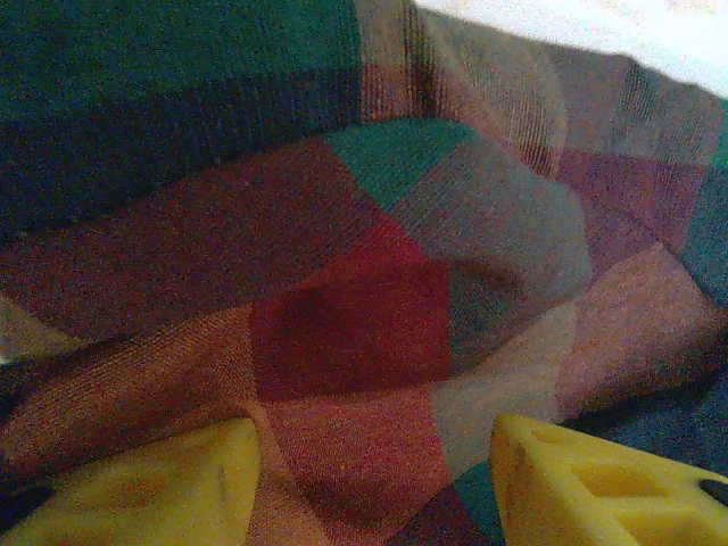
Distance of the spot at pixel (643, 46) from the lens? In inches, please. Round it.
4
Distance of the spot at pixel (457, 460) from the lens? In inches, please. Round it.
4
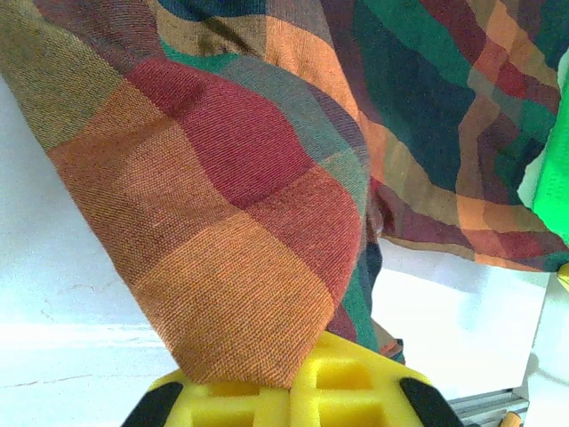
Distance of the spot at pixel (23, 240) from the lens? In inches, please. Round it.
6
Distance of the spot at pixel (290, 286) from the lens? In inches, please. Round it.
3
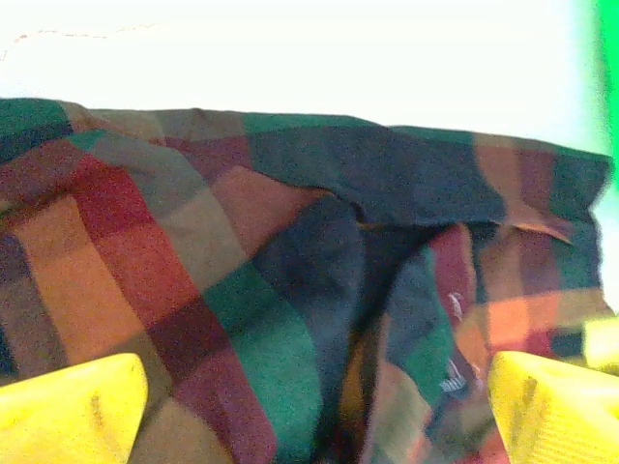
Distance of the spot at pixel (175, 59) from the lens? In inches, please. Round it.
9
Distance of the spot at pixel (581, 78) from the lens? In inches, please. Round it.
16
